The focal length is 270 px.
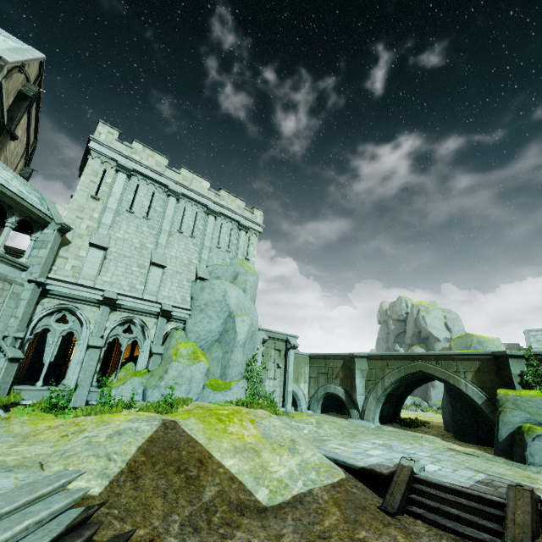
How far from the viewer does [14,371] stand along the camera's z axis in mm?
11781

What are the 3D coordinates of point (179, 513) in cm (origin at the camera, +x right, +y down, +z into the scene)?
(-225, 595, 664)

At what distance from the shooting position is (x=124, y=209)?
17.4 meters

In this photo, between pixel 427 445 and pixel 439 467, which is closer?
pixel 439 467

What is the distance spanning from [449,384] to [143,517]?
56.4 ft

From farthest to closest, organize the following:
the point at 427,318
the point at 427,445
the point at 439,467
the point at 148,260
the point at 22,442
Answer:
the point at 427,318, the point at 148,260, the point at 427,445, the point at 439,467, the point at 22,442

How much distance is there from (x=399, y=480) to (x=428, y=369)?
1034 cm

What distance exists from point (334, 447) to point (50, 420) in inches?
472

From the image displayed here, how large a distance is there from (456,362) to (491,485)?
9093mm

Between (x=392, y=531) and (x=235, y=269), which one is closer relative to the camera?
(x=392, y=531)

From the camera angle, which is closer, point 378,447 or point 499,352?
point 378,447

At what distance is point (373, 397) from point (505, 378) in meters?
7.88

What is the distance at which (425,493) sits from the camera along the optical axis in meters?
8.46

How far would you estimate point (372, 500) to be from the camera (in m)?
8.58

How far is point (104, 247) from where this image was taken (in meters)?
15.3

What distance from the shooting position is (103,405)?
12.4 metres

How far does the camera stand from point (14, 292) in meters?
12.3

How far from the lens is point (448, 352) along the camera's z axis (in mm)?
16922

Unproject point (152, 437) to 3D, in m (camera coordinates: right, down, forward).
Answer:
(-4.00, 5.59, 9.10)

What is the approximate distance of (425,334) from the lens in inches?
1877

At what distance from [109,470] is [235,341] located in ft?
32.6

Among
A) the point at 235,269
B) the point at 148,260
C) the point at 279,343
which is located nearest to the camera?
the point at 148,260

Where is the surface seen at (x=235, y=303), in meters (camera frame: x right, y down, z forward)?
(-2.45, 2.27, 18.91)
